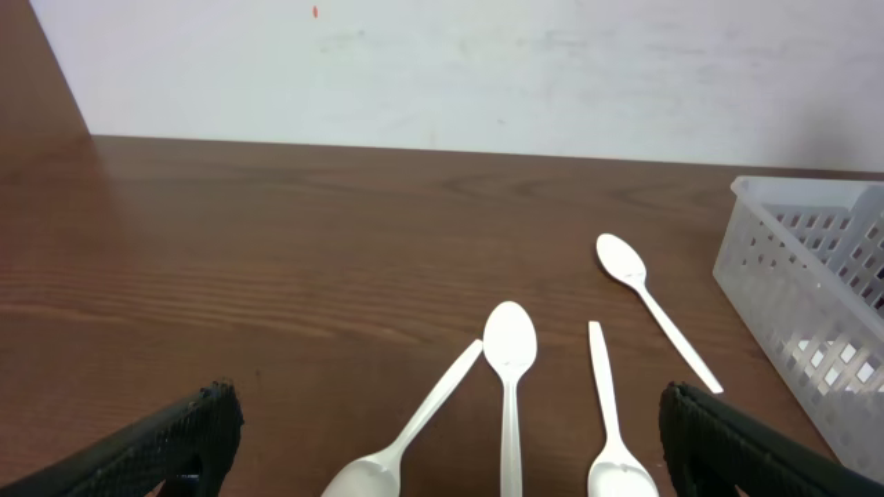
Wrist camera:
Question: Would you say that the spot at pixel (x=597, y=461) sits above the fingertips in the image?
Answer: No.

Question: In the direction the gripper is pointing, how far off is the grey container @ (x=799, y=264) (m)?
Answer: Something like 0.175 m.

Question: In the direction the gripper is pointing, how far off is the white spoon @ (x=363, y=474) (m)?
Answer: Something like 0.089 m.

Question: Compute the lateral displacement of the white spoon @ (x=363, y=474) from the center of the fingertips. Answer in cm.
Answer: Close to 4.2 cm to the left.

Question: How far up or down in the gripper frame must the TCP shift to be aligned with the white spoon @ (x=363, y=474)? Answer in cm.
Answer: The up/down offset of the white spoon @ (x=363, y=474) from the tool axis, in the end effector's frame, is 13.9 cm down.

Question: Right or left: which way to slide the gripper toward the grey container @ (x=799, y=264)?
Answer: Looks like right.

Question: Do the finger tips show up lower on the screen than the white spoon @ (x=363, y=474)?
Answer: No.

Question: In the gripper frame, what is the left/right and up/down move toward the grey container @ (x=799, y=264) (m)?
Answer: It's 0.222 m to the right and 0.059 m down in the gripper's frame.

